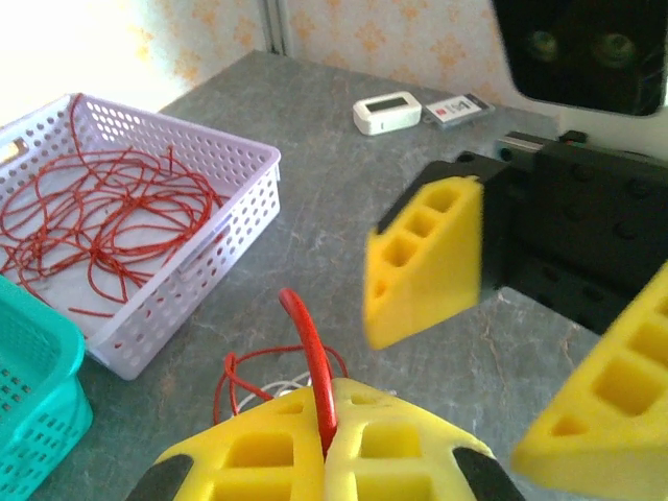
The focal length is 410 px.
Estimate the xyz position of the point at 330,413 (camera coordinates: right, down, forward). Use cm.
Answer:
(0.0, 2.9, 7.2)

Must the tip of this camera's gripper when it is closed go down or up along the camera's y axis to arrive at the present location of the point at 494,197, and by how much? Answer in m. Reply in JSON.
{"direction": "up", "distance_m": 0.053}

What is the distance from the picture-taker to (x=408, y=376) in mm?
340

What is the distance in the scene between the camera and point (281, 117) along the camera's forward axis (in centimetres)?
61.1

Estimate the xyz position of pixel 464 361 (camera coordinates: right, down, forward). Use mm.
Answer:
(115, 93, 346)

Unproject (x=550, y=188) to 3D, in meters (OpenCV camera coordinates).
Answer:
(0.075, -0.021, 0.138)

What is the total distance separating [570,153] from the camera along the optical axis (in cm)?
13.1

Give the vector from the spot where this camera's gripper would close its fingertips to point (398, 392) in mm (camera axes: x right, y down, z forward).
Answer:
(55, 80, 238)

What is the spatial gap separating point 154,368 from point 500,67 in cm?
62.0

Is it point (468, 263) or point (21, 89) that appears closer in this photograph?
point (468, 263)

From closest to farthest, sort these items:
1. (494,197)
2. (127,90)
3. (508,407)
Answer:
(494,197) → (508,407) → (127,90)

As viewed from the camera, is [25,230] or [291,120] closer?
[25,230]

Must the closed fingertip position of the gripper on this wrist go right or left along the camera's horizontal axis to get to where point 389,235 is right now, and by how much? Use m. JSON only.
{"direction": "right", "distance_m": 0.020}

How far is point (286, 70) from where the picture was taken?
70.8cm

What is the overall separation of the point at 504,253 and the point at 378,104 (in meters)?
0.45

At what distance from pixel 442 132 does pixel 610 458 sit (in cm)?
53.2

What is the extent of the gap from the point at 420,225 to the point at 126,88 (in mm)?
606

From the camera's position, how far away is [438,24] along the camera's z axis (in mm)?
628

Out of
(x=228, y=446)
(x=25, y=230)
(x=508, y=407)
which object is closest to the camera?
(x=228, y=446)

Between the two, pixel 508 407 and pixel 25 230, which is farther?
pixel 25 230

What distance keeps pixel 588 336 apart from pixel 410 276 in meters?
0.31

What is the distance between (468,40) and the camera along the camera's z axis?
2.032 ft

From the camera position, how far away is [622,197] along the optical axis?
0.12 metres

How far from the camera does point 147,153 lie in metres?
0.53

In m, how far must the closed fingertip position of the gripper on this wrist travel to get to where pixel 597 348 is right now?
0.06

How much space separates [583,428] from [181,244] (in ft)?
1.38

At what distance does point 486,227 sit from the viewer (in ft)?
0.49
